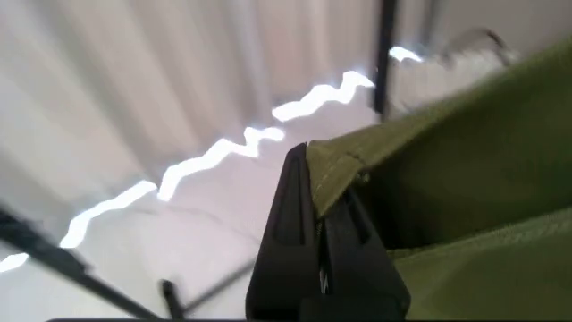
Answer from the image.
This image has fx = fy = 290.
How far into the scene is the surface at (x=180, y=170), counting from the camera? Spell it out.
one hundred twenty-four centimetres

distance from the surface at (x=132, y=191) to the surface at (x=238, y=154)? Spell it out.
forty-five centimetres

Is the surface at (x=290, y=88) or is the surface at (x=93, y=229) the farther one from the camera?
the surface at (x=290, y=88)

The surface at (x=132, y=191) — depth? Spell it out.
one hundred sixteen centimetres

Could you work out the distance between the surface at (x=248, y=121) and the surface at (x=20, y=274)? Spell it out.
one hundred centimetres

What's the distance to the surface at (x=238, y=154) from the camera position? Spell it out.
one hundred thirty centimetres

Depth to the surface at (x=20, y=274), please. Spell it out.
one hundred one centimetres

